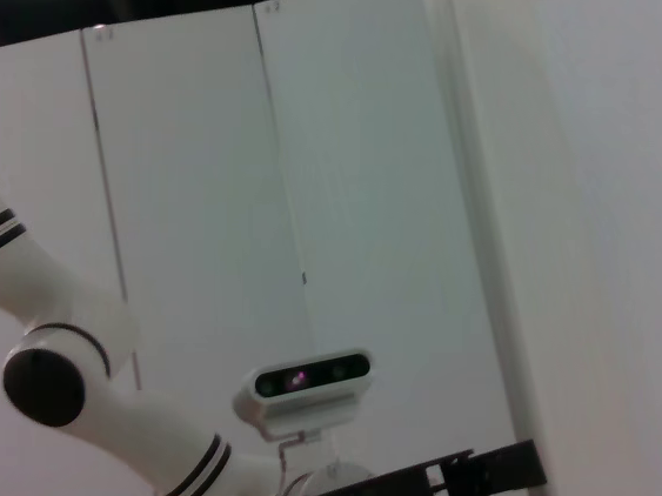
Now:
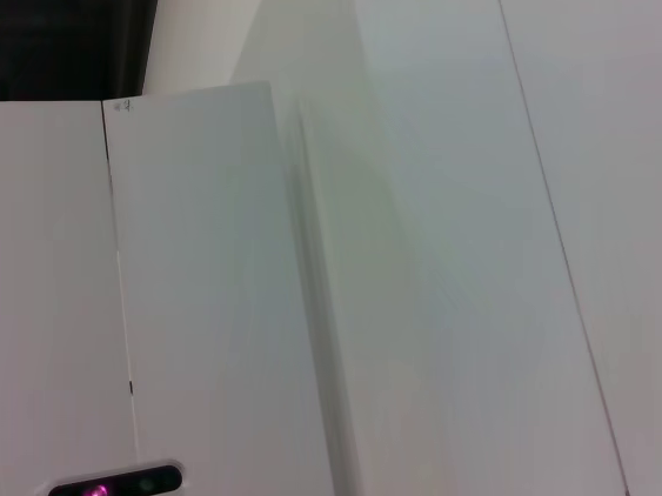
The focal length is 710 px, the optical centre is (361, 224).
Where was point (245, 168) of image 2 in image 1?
[394, 59]
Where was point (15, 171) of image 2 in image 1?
[183, 81]
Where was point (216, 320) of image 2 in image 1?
[377, 214]
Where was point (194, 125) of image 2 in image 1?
[342, 18]
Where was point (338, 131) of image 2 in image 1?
[488, 11]
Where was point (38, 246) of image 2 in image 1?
[210, 151]
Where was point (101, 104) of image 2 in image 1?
[252, 7]
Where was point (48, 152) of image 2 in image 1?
[210, 60]
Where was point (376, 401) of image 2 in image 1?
[539, 291]
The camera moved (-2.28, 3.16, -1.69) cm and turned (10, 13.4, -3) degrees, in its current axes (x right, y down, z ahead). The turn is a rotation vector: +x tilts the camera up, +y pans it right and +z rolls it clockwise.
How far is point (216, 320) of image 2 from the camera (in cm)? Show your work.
In image 1: (377, 214)
Lens distortion: small
Without the rotation = (377, 214) rotated by (-10, -13.4, 3) degrees = (205, 337)
Parallax in y = 337 − 320 = 17 px
Pixels from centre = 337 − 224 = 113 px
Depth = (focal length × move down − pixels from centre × move ahead) / parallax = (710 × 3.16 − 113 × (-1.69)) / 17 = (2243.6 − (-190.97)) / 17 = 2434.57 / 17 = 143.2 cm
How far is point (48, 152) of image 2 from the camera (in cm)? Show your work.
In image 1: (210, 60)
Lens distortion: small
Without the rotation = (210, 60) rotated by (-10, -13.4, 3) degrees = (37, 167)
Parallax in y = 167 − 152 = 15 px
Pixels from centre = 167 − 224 = -57 px
Depth = (focal length × move down − pixels from centre × move ahead) / parallax = (710 × 3.16 − (-57) × (-1.69)) / 15 = (2243.6 − 96.33) / 15 = 2147.27 / 15 = 143.2 cm
